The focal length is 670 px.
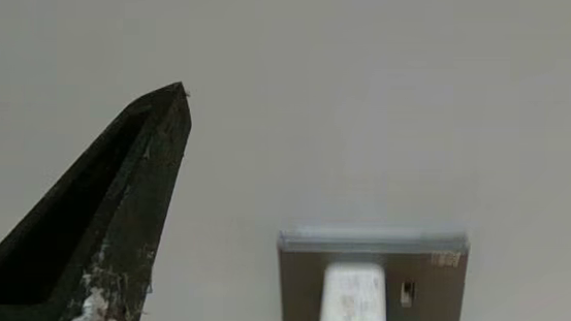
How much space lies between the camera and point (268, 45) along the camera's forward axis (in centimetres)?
31.6

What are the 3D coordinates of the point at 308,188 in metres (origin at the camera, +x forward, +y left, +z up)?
(0.344, -0.013, -0.014)

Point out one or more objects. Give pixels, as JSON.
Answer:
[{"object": "wall socket", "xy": [431, 302]}]

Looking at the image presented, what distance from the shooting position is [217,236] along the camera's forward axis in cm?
36.0

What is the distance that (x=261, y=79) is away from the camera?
12.74 inches

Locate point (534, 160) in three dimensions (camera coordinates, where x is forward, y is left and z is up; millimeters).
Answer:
(326, -126, 0)

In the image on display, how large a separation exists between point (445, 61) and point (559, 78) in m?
0.06

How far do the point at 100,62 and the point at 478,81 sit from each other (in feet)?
0.58

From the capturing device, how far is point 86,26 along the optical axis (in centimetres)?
31.7

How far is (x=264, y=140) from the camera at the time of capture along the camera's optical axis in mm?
339

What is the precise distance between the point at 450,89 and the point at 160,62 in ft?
0.45

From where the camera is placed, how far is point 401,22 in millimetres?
306

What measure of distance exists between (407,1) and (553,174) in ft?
0.39

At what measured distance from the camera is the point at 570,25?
0.978 feet

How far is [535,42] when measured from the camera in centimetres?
30.4
